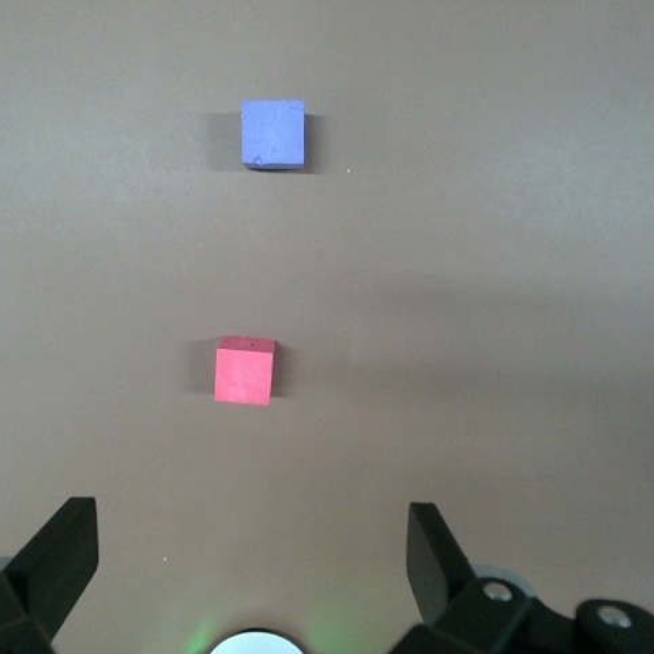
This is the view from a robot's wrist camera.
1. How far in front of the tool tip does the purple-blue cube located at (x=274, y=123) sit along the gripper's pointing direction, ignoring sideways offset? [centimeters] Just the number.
36.8
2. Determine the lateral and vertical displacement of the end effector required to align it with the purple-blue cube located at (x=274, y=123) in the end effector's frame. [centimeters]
left: 0.2, up: 23.4
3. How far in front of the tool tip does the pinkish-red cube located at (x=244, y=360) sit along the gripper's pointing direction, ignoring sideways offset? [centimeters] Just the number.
40.0
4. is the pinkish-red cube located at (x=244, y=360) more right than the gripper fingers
No.
